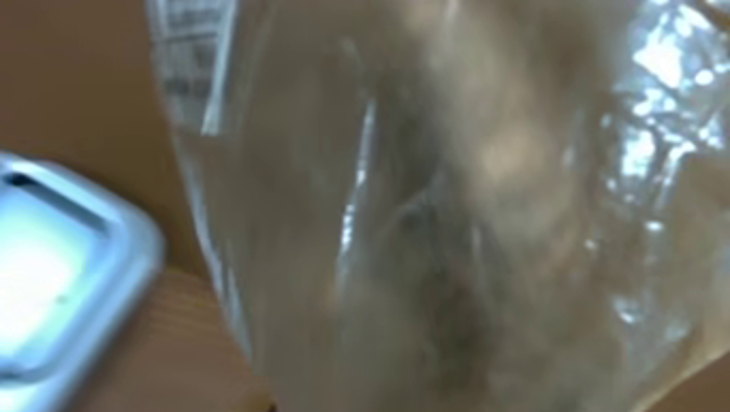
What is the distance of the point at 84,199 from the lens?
0.322 meters

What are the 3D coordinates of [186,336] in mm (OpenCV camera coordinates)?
(-99, 74, 394)

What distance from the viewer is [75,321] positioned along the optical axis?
308 mm

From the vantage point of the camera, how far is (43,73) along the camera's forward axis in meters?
0.345

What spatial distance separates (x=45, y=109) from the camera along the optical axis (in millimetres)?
364

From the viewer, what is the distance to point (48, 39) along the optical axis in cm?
32.9

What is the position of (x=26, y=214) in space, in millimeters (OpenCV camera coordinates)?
(-146, 4, 312)

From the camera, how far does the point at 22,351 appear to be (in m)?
0.289

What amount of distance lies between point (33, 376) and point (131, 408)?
0.243ft

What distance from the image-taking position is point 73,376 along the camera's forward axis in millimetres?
318

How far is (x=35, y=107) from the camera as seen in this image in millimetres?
365

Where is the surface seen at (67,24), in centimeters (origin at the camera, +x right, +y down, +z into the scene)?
(-13.0, -7.9, 31.9)

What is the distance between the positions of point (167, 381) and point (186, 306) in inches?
1.88

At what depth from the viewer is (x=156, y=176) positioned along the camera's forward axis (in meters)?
0.376
